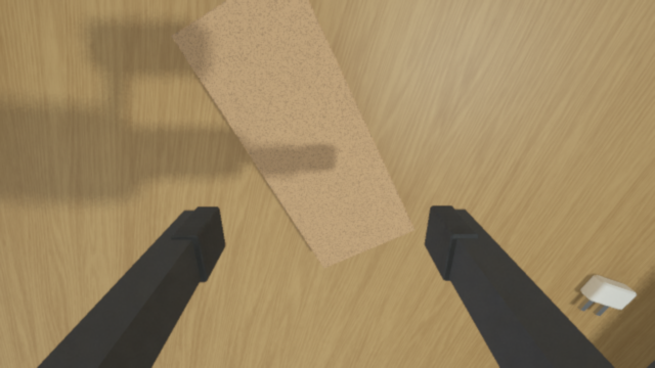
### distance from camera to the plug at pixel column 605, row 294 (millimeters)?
309 mm

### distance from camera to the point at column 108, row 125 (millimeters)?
247 mm

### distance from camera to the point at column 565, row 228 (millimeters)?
295 mm

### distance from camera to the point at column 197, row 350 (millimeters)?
361 mm

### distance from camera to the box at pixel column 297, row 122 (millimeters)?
218 mm

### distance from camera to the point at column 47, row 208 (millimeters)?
279 mm

